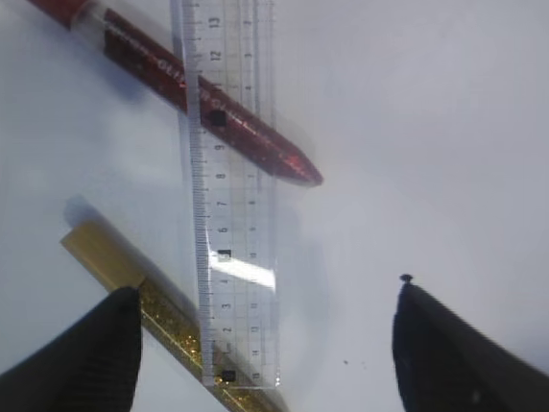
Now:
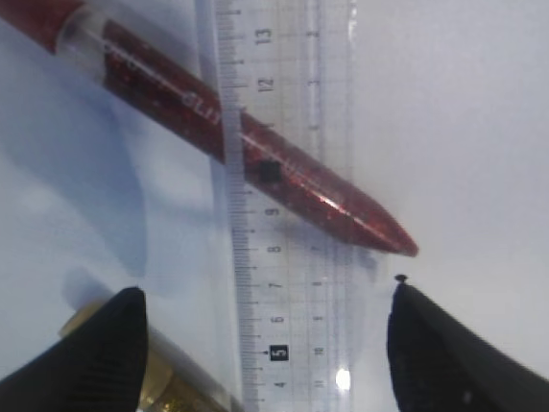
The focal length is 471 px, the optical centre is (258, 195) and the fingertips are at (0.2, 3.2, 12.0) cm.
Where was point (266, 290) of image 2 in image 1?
[215, 207]
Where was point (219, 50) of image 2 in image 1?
[184, 31]
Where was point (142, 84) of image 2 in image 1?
[130, 53]
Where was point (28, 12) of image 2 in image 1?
[54, 0]
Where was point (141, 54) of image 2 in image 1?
[130, 32]
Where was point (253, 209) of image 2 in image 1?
[206, 145]
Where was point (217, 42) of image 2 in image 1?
[182, 25]
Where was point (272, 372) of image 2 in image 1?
[219, 271]
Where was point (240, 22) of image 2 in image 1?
[198, 12]
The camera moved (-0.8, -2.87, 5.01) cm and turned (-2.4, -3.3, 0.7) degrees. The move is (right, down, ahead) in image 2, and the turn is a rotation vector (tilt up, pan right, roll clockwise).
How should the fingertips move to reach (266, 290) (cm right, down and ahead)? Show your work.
Same point in image 1: (215, 207)
Lens distortion: small
Corrected for the turn = (215, 207) rotated by (2.4, 3.3, -0.7) degrees = (242, 188)
Parallax in y = 188 - 290 = -102 px
Pixels from centre = 188 - 195 = -7 px
Depth = (focal length * move down - pixels from centre * move ahead) / parallax = (471 * (-2.87) - (-7) * 5.01) / (-102) = (-1351.77 - (-35.07)) / (-102) = -1316.7 / (-102) = 12.9 cm
Right of the camera = (x - centre x) * depth / focal length = (266 - 258) * 12.9 / 471 = 0.2 cm
Down from the camera = (y - centre y) * depth / focal length = (290 - 195) * 12.9 / 471 = 2.6 cm
Offset = (right, down, depth) - fingertips = (0.2, 2.6, 12.9) - (0.2, 3.2, 12.0) = (0.0, -0.6, 0.9) cm
Between the fingers? maybe
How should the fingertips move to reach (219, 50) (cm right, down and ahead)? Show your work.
Same point in image 1: (184, 31)
Lens distortion: small
Corrected for the turn = (184, 31) rotated by (2.4, 3.3, -0.7) degrees = (209, 11)
Parallax in y = 11 - 50 = -39 px
Pixels from centre = 11 - 195 = -184 px
Depth = (focal length * move down - pixels from centre * move ahead) / parallax = (471 * (-2.87) - (-184) * 5.01) / (-39) = (-1351.77 - (-921.84)) / (-39) = -429.93 / (-39) = 11.0 cm
Right of the camera = (x - centre x) * depth / focal length = (219 - 258) * 11.0 / 471 = -0.9 cm
Down from the camera = (y - centre y) * depth / focal length = (50 - 195) * 11.0 / 471 = -3.4 cm
Offset = (right, down, depth) - fingertips = (-0.9, -3.4, 11.0) - (0.2, 3.2, 12.0) = (-1.1, -6.6, -1.0) cm
Between the fingers? no
